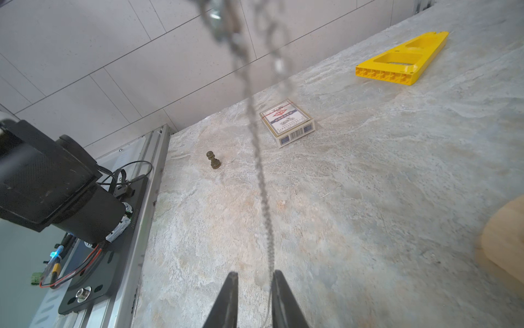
Q: If the gripper wants to line up with the small dark chess pawn, which way should it move laterally?
A: left
Q: Using the wrist camera's axes, express the position of the card box near 287,122 relative to the small dark chess pawn near 212,160 as left/right, up/down and forward/back distances. Answer in cm.
A: 12.2 cm right, 5.4 cm up and 1.4 cm back
